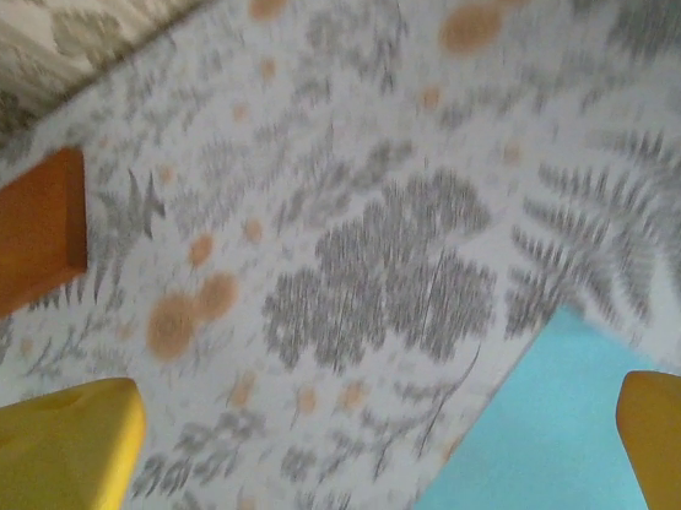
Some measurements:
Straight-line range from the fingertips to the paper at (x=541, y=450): 162 millimetres.
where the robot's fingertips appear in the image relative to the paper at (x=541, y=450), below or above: Above.
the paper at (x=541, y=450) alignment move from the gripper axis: Right by 76 millimetres, then down by 118 millimetres.
